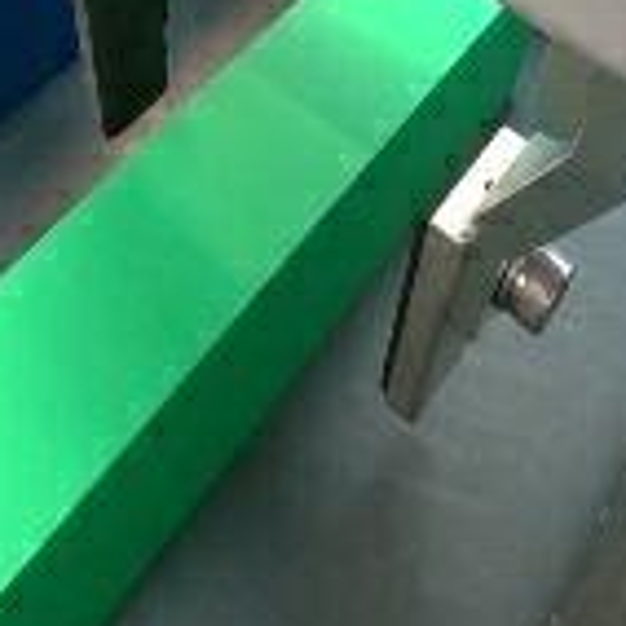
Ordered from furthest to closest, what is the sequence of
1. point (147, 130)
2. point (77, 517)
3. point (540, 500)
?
1. point (147, 130)
2. point (540, 500)
3. point (77, 517)

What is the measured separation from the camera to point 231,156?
5.50 inches

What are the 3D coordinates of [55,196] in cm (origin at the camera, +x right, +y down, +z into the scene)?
(-7.0, -2.4, 18.0)

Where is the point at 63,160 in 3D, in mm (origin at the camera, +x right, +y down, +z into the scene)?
(-70, -32, 187)

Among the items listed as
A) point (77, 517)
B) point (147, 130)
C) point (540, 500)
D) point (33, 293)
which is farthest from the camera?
point (147, 130)

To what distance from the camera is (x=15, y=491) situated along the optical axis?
10.1 centimetres

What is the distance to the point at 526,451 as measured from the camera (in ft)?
0.52

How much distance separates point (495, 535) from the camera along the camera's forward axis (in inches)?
5.78

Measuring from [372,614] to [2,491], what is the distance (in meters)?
0.07

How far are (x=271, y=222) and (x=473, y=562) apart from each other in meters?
0.07

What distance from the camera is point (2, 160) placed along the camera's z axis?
18.5 centimetres

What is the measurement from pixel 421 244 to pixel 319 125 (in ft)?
0.12

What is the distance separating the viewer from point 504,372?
0.17 m

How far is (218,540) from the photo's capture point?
0.14 m

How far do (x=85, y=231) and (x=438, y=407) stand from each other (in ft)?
0.27

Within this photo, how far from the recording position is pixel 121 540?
4.61 inches

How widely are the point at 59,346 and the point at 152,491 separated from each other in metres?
0.03

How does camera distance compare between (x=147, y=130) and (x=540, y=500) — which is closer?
(x=540, y=500)

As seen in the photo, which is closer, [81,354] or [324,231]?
[81,354]

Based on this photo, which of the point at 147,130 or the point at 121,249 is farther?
the point at 147,130

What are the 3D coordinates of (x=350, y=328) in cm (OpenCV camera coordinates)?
(0.9, 0.3, 16.9)

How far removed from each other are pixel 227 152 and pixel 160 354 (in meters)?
0.04

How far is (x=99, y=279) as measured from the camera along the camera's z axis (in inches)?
4.90
